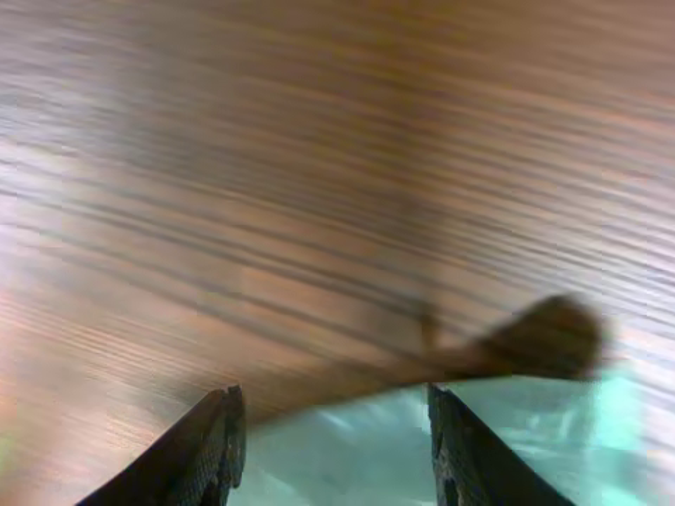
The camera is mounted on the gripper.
- closer one (the spot at 165,72, the spot at 442,354): The spot at 165,72
- closer one (the spot at 388,186, the spot at 65,217): The spot at 388,186
- closer one (the spot at 44,377, the spot at 208,449): The spot at 208,449
